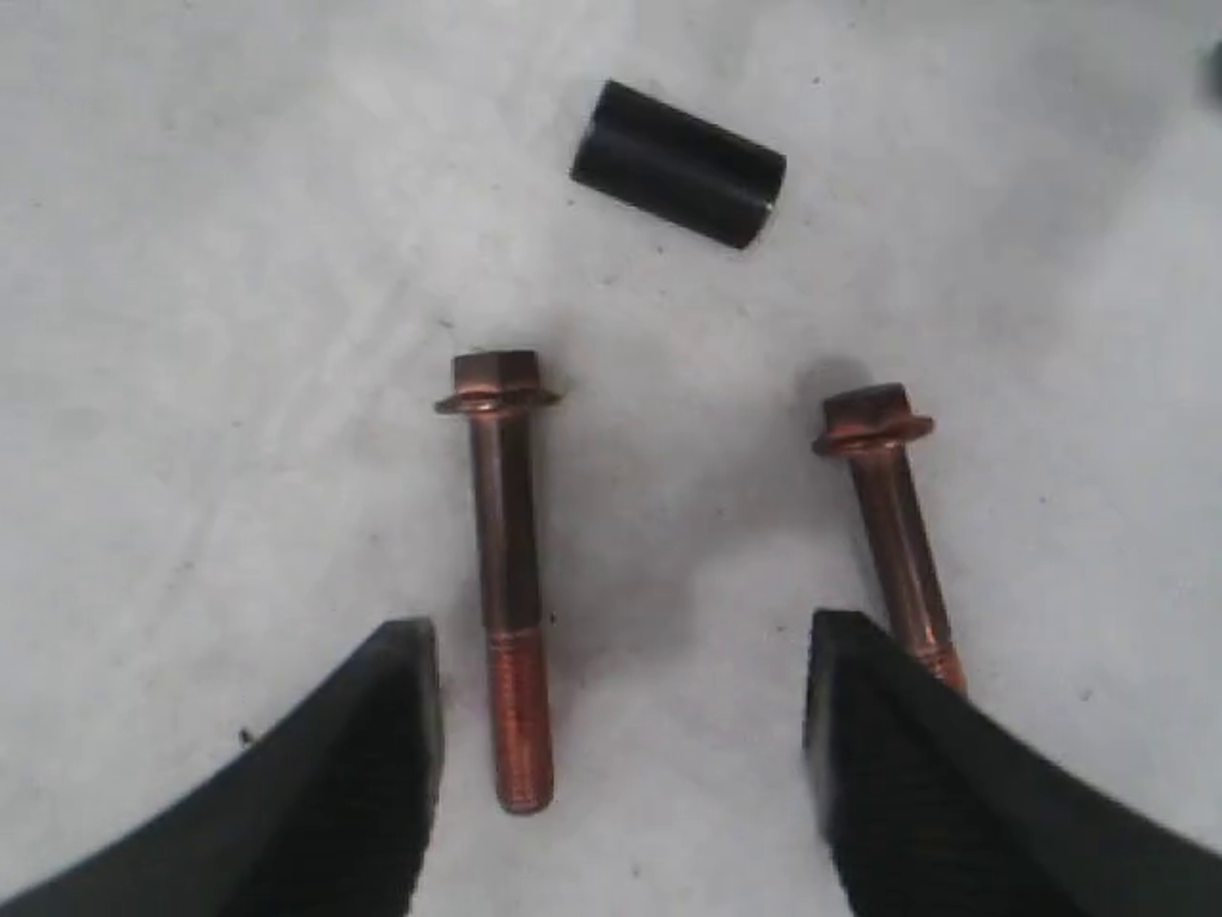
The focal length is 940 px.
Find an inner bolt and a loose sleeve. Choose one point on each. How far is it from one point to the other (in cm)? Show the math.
Inner bolt: at (505, 572), depth ~ 14.3 cm
Loose sleeve: at (676, 163), depth ~ 15.4 cm
Gap across the image ~ 7.0 cm
Depth gap = 15.4 - 14.3 = 1.1 cm
Distance = sqrt(gap across the image**2 + depth gap**2) = sqrt(7.0**2 + 1.1**2) = 7.1 cm
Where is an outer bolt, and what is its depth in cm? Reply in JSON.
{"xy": [894, 526], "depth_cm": 15.5}
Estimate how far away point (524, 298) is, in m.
0.158
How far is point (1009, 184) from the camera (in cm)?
17.4
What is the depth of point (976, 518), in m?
0.167
